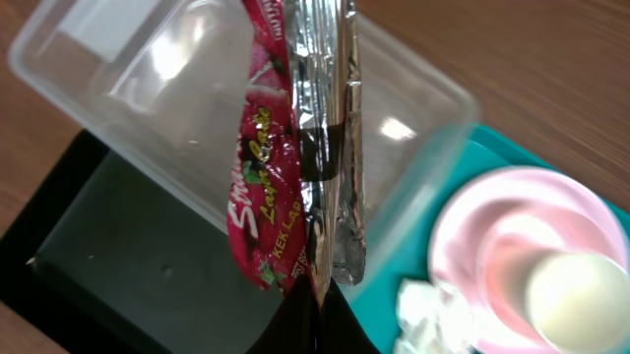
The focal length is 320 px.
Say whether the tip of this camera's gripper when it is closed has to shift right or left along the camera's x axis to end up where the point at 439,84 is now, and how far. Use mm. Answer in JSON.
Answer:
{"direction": "right", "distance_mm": 94}

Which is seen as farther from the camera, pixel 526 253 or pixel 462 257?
pixel 462 257

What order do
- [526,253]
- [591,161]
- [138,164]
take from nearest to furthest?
1. [138,164]
2. [526,253]
3. [591,161]

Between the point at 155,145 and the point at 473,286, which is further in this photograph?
the point at 155,145

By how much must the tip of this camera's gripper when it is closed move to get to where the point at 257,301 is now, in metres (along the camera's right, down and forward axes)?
(-0.058, 0.091, 0.227)

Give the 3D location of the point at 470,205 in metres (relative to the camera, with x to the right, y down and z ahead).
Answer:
(0.153, 0.027, 0.318)

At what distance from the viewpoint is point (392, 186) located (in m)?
0.32

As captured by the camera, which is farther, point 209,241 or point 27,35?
point 209,241

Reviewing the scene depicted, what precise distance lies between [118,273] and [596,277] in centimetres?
42.2

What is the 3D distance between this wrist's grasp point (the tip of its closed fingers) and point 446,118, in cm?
20.5

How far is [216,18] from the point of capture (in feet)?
1.12

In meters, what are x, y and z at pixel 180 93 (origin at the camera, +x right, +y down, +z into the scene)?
(-0.144, -0.090, 0.339)

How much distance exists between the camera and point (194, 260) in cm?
32.8

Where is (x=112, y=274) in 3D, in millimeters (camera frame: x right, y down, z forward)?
(-213, 101, 332)

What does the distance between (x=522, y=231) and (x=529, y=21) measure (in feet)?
0.73

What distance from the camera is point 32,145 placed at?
0.34 metres

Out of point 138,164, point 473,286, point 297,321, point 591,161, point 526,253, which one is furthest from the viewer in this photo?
point 591,161

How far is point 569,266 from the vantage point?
231mm

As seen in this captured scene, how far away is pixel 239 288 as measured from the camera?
32.4 centimetres

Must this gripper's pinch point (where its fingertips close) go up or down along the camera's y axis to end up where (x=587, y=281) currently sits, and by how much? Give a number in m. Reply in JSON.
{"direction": "down", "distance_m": 0.041}

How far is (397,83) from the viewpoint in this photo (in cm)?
32.6

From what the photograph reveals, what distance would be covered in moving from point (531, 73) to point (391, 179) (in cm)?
18.9

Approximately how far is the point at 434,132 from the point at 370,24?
13.7 cm

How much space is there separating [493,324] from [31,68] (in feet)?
1.49

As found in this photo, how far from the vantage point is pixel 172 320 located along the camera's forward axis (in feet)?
1.07

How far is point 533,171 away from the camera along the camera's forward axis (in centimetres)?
31.2

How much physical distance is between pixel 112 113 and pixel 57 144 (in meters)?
0.08
